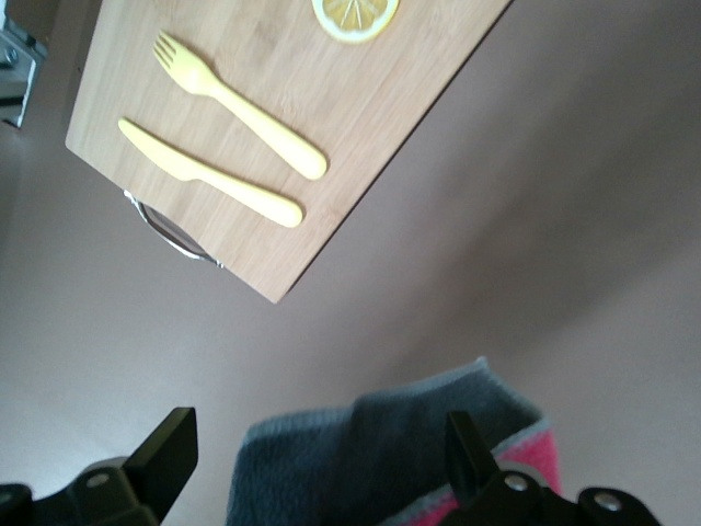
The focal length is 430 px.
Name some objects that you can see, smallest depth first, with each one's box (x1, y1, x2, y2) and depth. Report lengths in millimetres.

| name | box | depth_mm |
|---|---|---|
| gray and pink cloth | [227, 358, 560, 526] | 180 |
| wooden cutting board | [66, 0, 508, 302] | 303 |
| yellow fork | [153, 32, 327, 180] | 318 |
| yellow knife | [118, 117, 303, 228] | 348 |

